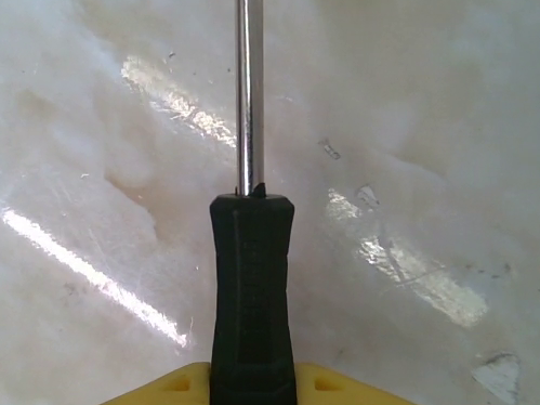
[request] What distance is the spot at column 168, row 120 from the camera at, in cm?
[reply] about 12.0 centimetres
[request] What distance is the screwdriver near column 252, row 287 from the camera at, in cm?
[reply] about 7.6 centimetres
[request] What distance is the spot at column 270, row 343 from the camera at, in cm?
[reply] about 7.5 centimetres
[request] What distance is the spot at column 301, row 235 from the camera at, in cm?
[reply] about 12.1 centimetres
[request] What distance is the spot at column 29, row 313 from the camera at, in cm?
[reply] about 12.3 centimetres
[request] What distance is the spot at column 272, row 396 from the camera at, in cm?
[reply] about 7.2 centimetres
